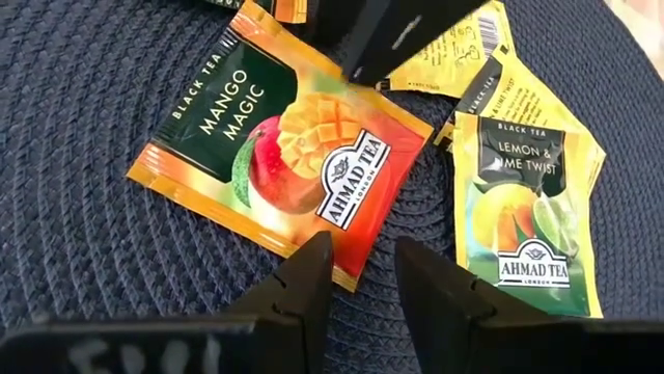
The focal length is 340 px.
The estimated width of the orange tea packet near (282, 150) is 0.069 m.
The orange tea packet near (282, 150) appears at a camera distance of 0.099 m.
